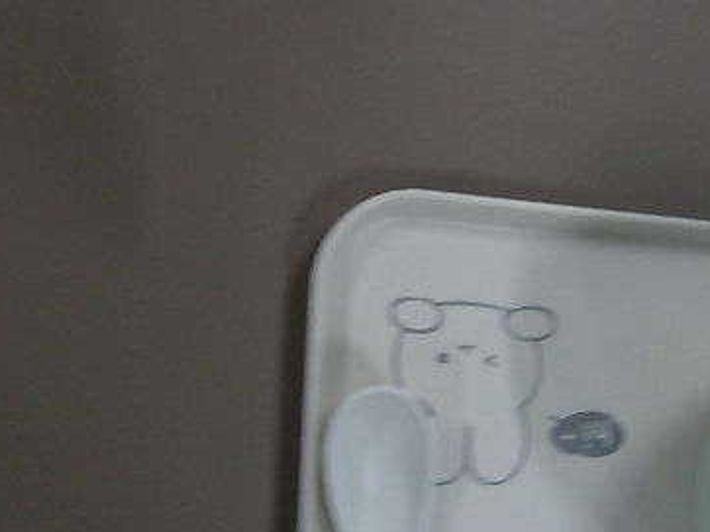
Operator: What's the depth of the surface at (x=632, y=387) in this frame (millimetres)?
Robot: The depth is 329 mm.
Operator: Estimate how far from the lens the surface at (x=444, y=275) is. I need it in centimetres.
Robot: That's 31.1 cm.
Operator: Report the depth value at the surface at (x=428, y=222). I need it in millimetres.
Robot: 309 mm from the camera.
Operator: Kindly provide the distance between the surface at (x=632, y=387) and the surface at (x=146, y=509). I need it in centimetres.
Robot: Approximately 17.3 cm.
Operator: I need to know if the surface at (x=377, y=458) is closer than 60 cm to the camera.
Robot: Yes.
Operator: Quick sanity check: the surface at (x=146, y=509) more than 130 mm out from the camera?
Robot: Yes.
